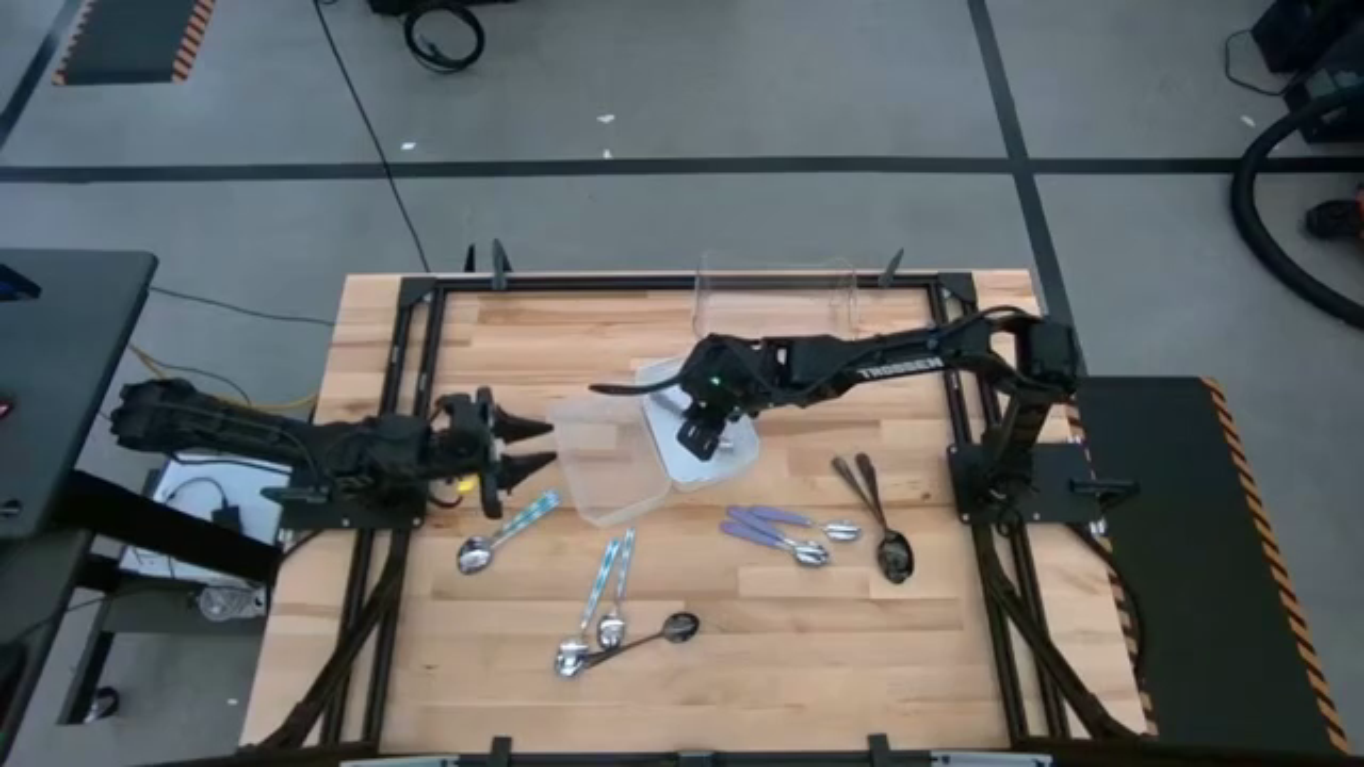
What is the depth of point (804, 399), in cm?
78.8
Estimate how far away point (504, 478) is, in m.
0.841
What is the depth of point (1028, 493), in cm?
93.9
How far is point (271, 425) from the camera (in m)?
0.819
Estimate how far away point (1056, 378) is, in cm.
68.4
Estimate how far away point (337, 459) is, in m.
0.832
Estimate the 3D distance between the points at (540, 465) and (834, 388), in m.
0.386
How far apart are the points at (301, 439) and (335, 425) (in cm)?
4.1
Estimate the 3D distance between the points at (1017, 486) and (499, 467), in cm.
68.7
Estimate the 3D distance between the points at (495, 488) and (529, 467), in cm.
6.8
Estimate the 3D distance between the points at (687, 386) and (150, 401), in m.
0.652
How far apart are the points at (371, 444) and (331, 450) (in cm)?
9.8
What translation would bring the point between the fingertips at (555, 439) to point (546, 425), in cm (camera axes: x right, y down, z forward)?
-1.3, -1.9, 0.8
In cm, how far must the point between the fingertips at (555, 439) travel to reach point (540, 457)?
3.7
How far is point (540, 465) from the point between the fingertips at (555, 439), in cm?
4.1
